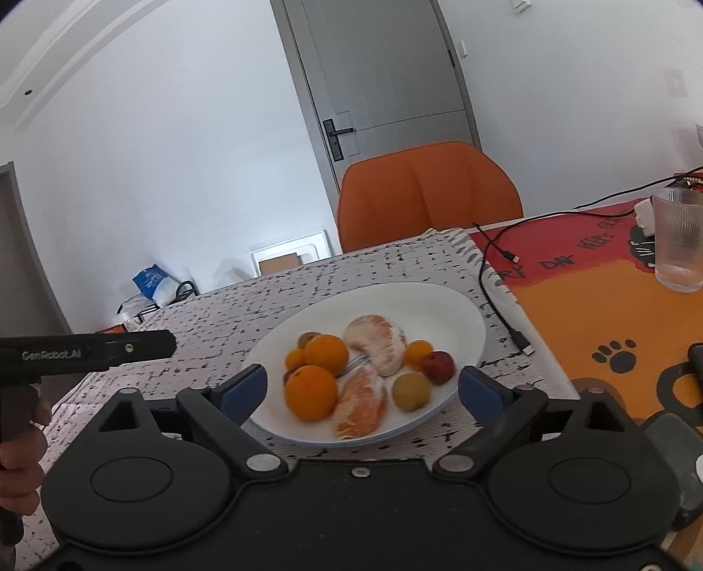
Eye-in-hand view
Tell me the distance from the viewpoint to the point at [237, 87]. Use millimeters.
1472 millimeters
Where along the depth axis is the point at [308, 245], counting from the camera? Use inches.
71.9 inches
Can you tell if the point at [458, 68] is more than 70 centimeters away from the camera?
yes
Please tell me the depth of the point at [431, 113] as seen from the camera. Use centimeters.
153.5 centimeters
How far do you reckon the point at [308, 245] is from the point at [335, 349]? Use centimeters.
161.1 centimeters
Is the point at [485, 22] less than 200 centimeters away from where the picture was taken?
yes
